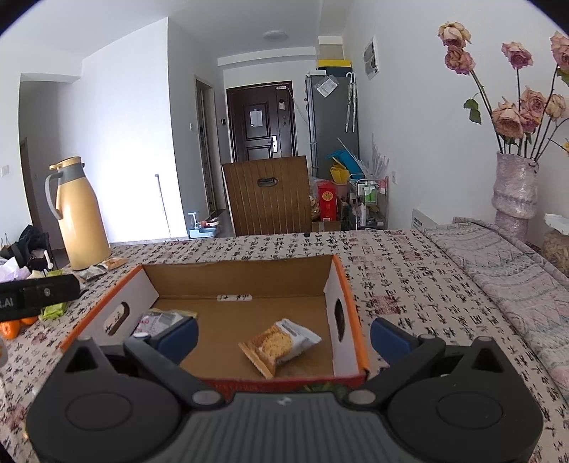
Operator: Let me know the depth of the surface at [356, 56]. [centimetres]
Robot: 213.5 cm
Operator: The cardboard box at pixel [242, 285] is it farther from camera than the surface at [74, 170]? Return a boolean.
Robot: False
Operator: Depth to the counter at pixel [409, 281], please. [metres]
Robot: 0.421 m
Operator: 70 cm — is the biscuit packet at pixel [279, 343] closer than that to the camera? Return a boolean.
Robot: True
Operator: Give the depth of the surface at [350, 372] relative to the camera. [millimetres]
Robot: 212 mm
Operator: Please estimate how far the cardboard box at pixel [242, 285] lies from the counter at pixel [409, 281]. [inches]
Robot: 11.1 in
